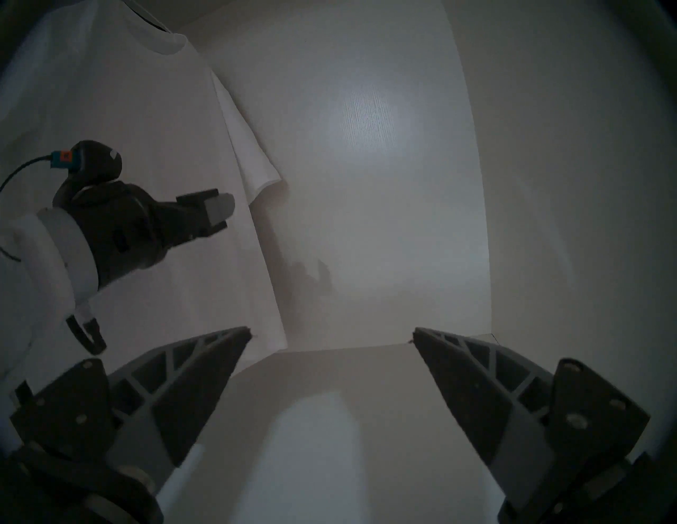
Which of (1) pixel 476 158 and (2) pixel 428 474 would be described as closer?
(2) pixel 428 474

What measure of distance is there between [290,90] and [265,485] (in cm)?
74.3

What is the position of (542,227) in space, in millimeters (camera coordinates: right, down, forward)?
(299, -45, 334)

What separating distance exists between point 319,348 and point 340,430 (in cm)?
27.4

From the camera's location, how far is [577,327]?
27.5cm

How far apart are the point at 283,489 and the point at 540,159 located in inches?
23.54

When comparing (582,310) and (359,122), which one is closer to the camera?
(582,310)

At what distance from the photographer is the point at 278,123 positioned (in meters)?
0.551

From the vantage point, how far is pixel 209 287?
0.449m

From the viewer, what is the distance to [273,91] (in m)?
0.534

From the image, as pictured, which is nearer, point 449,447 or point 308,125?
point 449,447

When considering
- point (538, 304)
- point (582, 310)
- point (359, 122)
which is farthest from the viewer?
point (359, 122)

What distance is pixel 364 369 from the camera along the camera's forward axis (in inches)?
23.17

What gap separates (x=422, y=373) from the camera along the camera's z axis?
532 millimetres

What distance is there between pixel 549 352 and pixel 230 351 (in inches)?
18.43

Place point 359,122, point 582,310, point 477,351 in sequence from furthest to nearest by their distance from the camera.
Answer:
1. point 359,122
2. point 582,310
3. point 477,351

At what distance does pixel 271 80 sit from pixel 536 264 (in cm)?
62.8

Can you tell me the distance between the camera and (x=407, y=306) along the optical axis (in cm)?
61.7

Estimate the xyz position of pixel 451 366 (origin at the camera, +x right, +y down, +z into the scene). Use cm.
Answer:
(4.0, 3.7, 8.3)

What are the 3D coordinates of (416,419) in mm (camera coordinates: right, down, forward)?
(143, 280, 419)

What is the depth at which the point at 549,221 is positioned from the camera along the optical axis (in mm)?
315

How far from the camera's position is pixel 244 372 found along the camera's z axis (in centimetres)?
66.0

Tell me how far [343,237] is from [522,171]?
0.368 m
